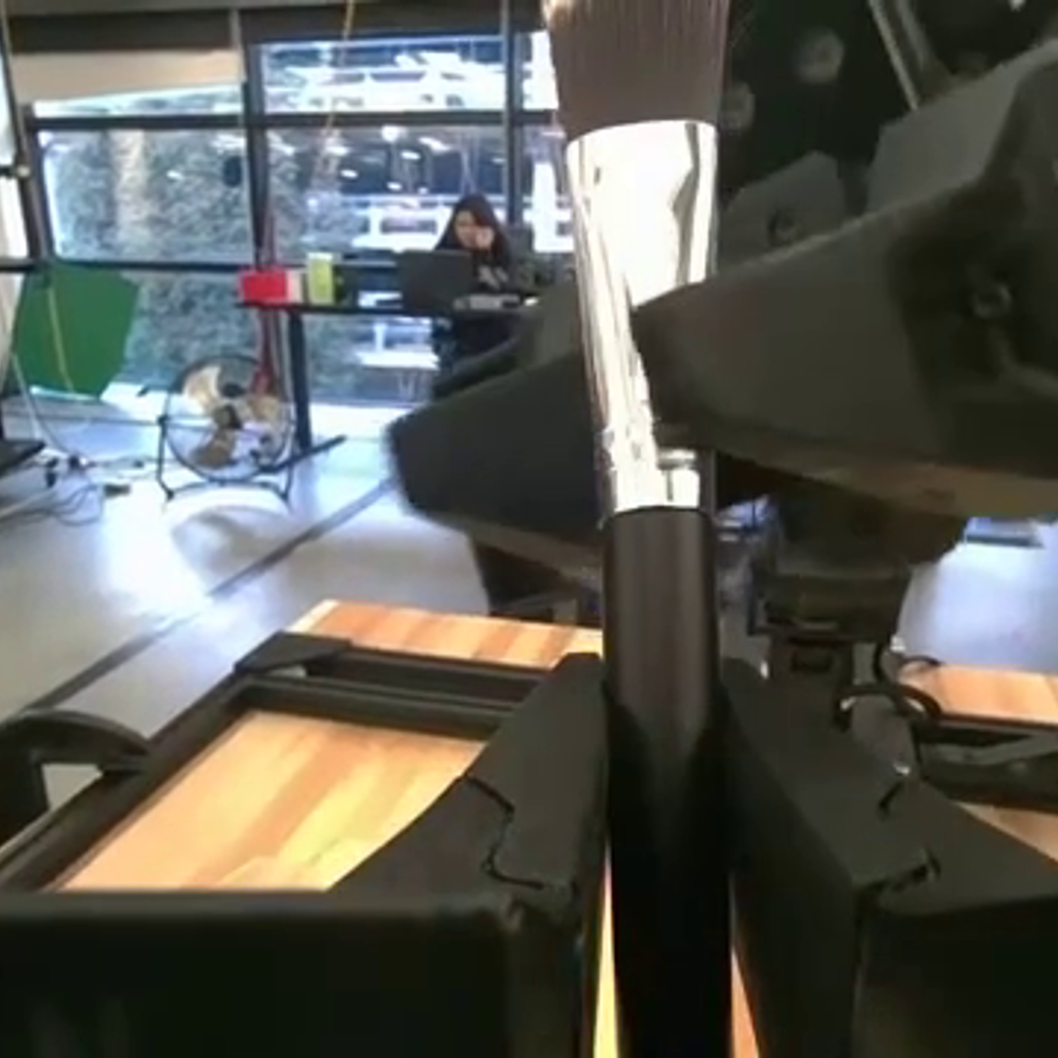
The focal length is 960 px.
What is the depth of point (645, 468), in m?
0.097
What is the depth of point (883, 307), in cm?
11.3
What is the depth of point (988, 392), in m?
0.119
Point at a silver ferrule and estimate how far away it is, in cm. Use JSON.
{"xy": [642, 166], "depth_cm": 9.8}
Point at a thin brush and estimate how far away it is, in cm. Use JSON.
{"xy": [642, 48], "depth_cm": 9.5}
